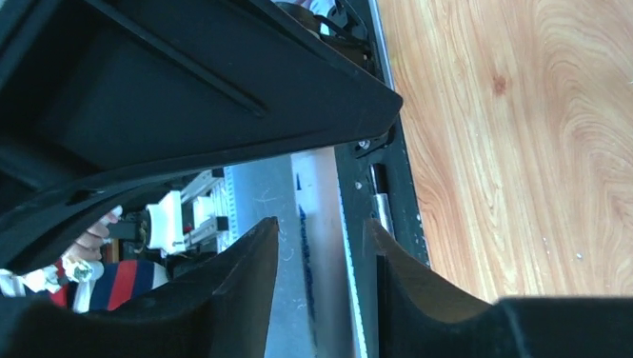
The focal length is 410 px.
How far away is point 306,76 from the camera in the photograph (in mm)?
106

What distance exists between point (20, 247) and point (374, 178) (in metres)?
0.366

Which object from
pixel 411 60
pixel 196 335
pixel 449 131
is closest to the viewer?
pixel 196 335

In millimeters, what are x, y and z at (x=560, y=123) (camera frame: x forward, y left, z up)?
(284, -176, 40)

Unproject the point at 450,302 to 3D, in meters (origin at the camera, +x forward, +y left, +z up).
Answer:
(0.072, -0.024, -0.022)

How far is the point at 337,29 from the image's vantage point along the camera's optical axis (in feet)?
1.581

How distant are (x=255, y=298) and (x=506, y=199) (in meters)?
0.272

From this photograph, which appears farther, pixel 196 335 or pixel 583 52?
pixel 583 52

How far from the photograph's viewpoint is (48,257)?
0.129 meters

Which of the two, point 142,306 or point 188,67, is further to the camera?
point 188,67

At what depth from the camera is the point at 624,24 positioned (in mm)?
249

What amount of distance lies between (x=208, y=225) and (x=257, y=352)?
0.787m

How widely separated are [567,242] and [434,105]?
169mm

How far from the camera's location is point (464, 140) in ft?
1.163

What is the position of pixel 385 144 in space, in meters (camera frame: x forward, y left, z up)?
(0.435, -0.074, 0.037)

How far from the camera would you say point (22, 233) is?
3.80 inches

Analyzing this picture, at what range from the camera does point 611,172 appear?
256 millimetres

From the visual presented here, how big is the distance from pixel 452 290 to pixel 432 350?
0.035 metres

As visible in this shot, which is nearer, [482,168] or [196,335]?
[196,335]

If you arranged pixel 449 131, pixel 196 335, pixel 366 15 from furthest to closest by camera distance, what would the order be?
1. pixel 366 15
2. pixel 449 131
3. pixel 196 335

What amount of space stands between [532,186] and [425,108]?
5.22 inches

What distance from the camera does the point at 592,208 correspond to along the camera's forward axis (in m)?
0.266

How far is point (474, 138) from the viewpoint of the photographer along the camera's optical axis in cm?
34.7
